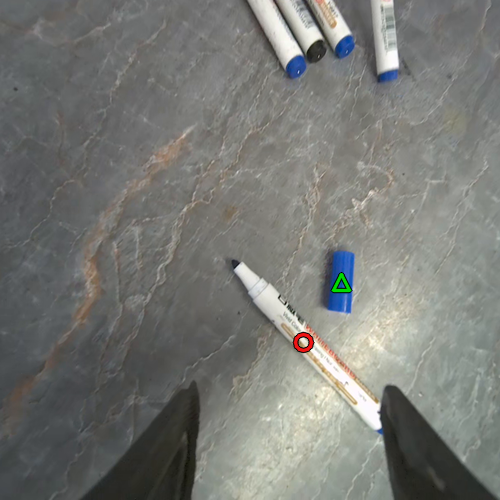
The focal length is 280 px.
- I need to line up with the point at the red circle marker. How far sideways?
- Right 0.013m
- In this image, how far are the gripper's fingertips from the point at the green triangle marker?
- 0.085m
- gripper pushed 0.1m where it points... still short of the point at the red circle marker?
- No
